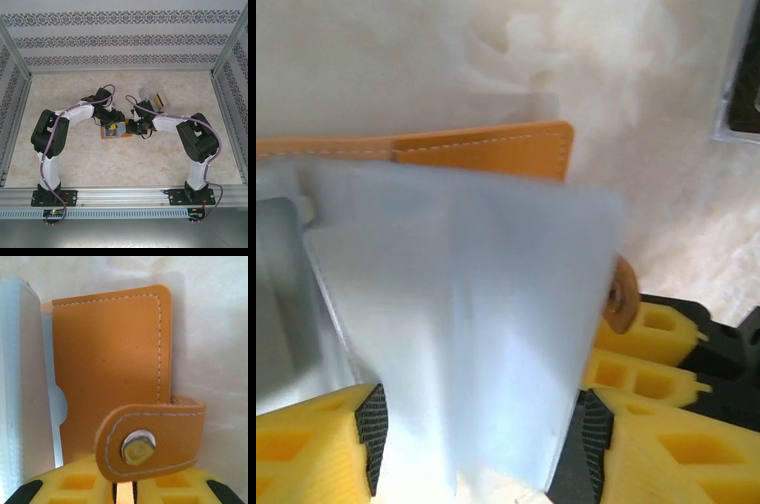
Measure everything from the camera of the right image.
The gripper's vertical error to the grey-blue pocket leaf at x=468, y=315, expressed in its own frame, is 1.6 cm up.
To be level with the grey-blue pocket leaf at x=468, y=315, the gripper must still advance 1.2 cm.
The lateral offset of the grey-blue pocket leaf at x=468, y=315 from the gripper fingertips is 0.4 cm to the left.
